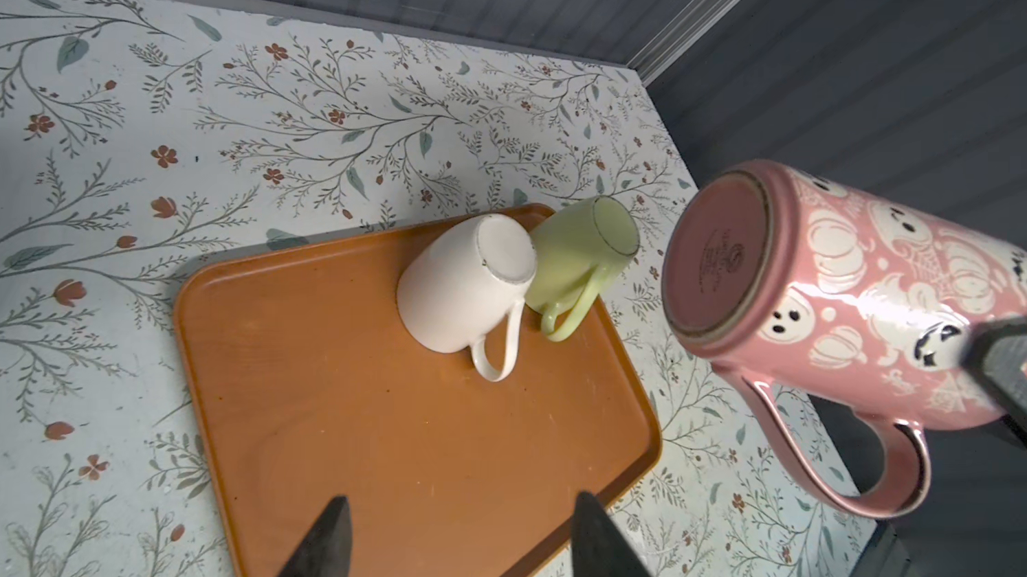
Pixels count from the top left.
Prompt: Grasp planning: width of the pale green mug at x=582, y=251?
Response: 3.3in

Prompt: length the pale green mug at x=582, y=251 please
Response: 4.8in

